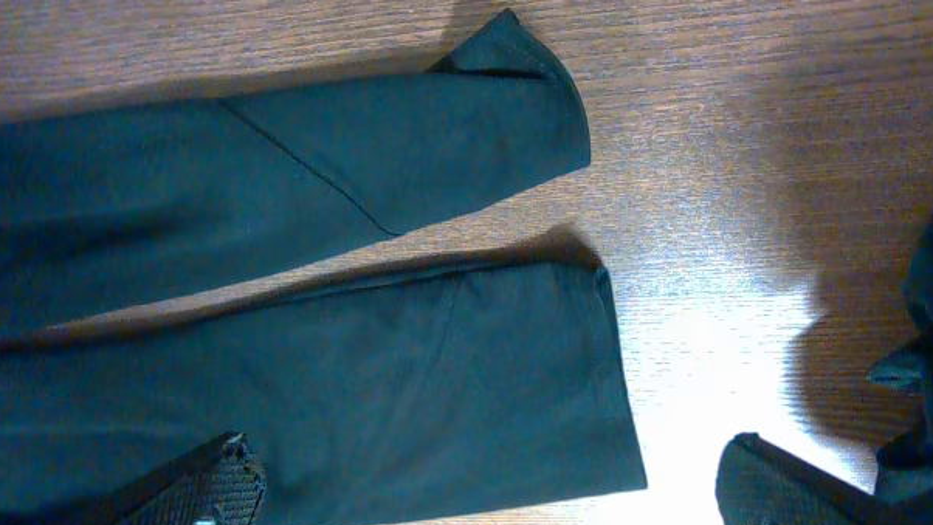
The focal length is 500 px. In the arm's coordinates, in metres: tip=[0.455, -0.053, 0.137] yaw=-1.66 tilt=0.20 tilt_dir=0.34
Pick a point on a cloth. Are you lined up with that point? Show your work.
Cloth: pixel (169, 200)
Spot straight below the gripper: (514, 277)
Error right in the picture ~ -0.162 m
Error up in the picture ~ 0.035 m
Picture right, in the arm's axes = (cos(yaw), sin(yaw)) = (cos(-1.66), sin(-1.66)) = (-0.089, -0.996)
Picture up, in the arm's axes = (-sin(yaw), cos(yaw)) = (0.996, -0.089)
Move = error right * picture right + error up * picture up = -0.162 * (-0.089, -0.996) + 0.035 * (0.996, -0.089) = (0.049, 0.158) m
Goal = tip + move = (0.455, -0.053) + (0.049, 0.158) = (0.504, 0.105) m
Length of the move = sqrt(0.049**2 + 0.158**2) = 0.165 m
Lined up (within 0.02 m)? 0.165 >= 0.02, so no
